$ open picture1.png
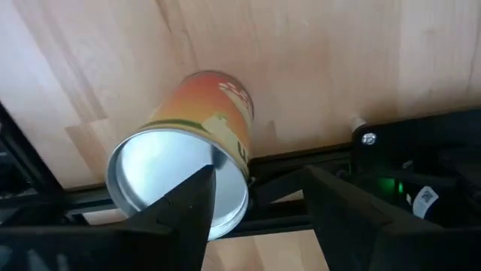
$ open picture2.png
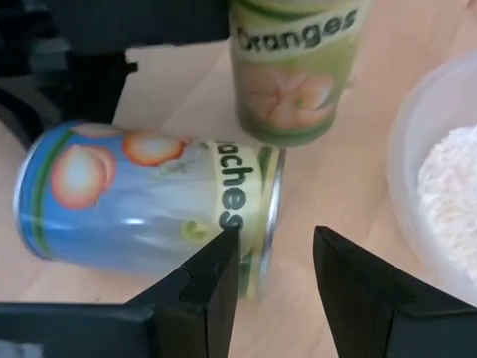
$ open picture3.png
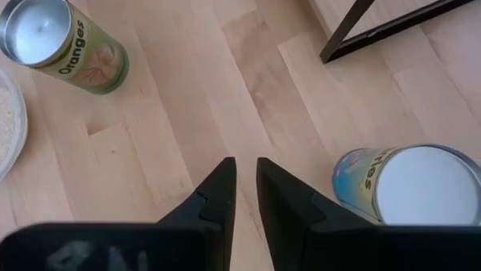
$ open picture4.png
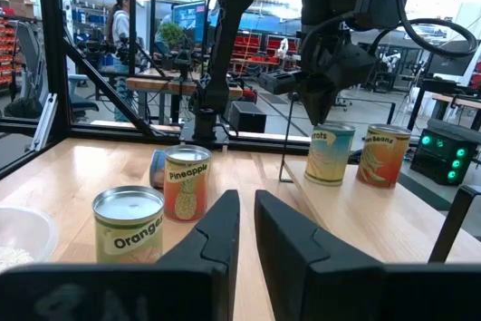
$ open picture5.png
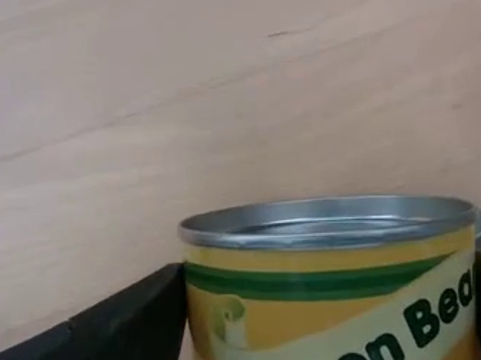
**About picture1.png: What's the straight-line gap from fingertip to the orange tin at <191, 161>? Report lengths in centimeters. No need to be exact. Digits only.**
4

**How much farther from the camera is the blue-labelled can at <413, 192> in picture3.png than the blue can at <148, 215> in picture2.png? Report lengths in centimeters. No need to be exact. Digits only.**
5

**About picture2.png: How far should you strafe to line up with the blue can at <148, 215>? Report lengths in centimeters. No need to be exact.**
left 4

